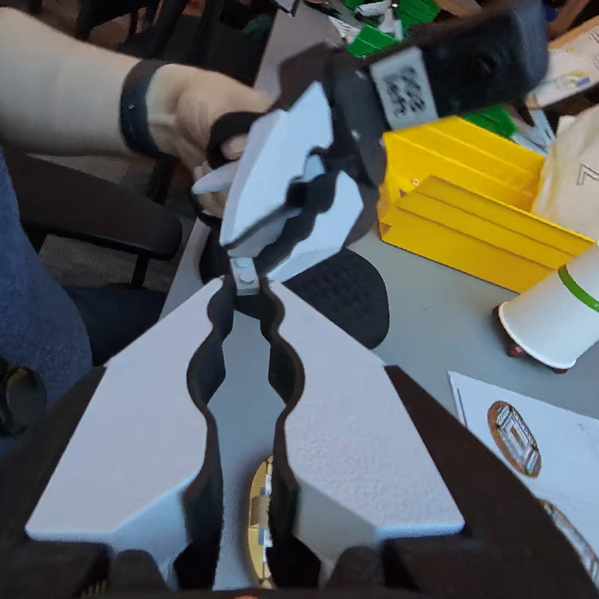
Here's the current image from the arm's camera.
**Question:** What distance separates the point at (98, 22) from the camera?
A: 118 cm
B: 66 cm
**Answer:** A

**Question:** Please compute the straight-line distance between the point at (206, 103) and the point at (392, 154).
A: 87 cm
B: 166 cm
C: 46 cm
D: 24 cm
**Answer:** C

**Question:** the camera and the point at (429, 347) less than 90 cm apart?
A: Yes
B: No
**Answer:** A

**Question:** Which of these is closer to the viewer: the point at (294, 128) or the point at (428, 503)?
A: the point at (294, 128)
B: the point at (428, 503)
**Answer:** B

**Question:** How much greater is the camera distance to the point at (206, 103) than to the point at (24, 366)?
A: 12 cm
B: 6 cm
**Answer:** B

**Question:** What's the depth to the point at (392, 154)?
A: 21 cm
B: 38 cm
C: 12 cm
D: 67 cm
**Answer:** D

**Question:** Find the distance between the point at (428, 503) and the point at (98, 22).
A: 219 cm
B: 147 cm
C: 99 cm
**Answer:** B

